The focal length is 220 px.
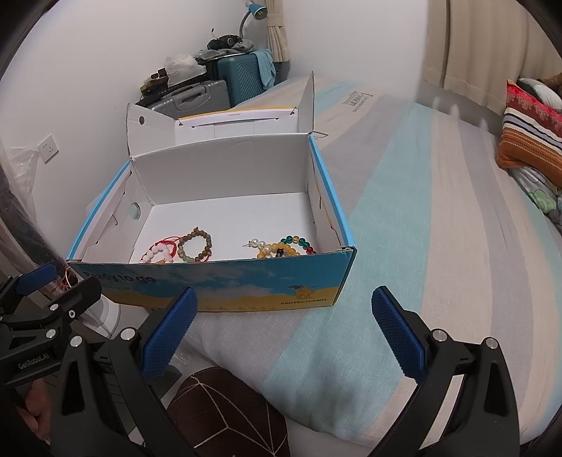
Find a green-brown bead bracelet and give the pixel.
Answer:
[195, 245]

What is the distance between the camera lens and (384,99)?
88.5 centimetres

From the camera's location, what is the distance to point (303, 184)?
1.296ft

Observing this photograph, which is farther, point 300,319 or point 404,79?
point 404,79

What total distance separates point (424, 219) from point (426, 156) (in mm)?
333

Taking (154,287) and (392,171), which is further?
(392,171)

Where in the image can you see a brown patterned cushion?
(225,411)

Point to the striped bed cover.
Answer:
(404, 229)

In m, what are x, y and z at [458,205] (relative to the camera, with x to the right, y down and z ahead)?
(0.398, -0.053, 0.382)

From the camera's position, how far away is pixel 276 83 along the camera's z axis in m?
1.174

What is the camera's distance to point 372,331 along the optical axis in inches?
9.03

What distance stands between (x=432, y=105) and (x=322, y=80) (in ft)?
2.175

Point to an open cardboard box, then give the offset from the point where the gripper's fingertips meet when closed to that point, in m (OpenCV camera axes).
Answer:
(246, 281), offset (-0.039, 0.013, 0.066)

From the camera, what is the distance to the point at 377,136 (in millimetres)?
618

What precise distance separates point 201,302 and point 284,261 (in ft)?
0.423

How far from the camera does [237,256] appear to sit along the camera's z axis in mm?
311

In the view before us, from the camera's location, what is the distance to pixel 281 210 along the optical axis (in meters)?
0.376

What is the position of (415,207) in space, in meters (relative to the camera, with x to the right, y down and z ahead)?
(0.254, -0.042, 0.374)

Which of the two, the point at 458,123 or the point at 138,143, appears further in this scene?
the point at 458,123

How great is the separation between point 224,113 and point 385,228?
490 mm

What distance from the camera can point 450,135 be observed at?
66.6 cm
